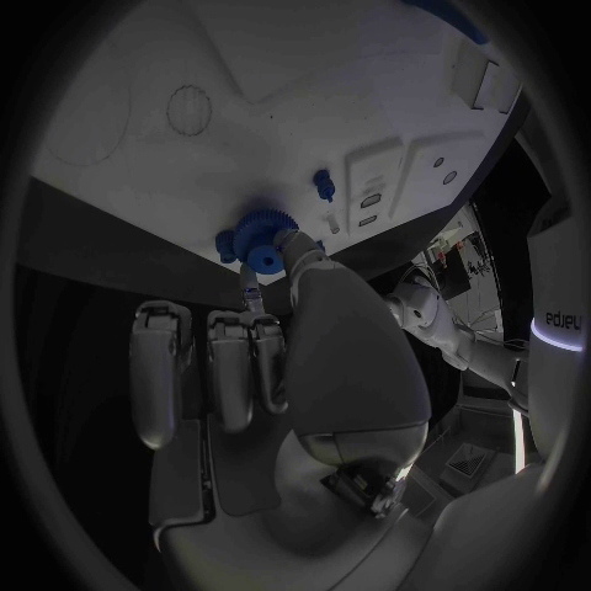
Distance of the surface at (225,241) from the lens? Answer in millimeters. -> 141 mm
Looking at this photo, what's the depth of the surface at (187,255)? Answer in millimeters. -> 157 mm
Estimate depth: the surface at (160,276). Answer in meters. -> 0.169 m
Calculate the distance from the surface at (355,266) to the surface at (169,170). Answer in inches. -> 15.7 in
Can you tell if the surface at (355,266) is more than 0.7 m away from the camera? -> No
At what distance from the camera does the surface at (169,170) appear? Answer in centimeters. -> 7.4 cm
